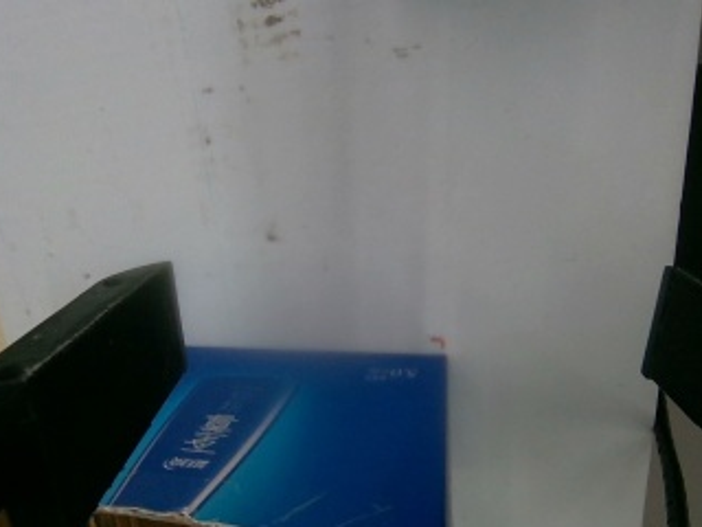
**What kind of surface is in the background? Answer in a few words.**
A white surface with dark smudges

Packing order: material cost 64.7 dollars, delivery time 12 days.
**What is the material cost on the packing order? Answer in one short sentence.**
The material cost is 64.7 dollars.

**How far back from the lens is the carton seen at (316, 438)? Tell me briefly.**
Around 24.7 cm.

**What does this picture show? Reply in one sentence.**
A blue box with pale lettering lies on a smudged white surface, with black gripper fingers at the left and right edges.

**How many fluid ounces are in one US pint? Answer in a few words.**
16 US fluid ounces

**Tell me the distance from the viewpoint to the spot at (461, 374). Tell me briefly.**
Its depth is about 33.2 cm.

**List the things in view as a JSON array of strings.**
["blue box", "black gripper fingers", "white surface"]

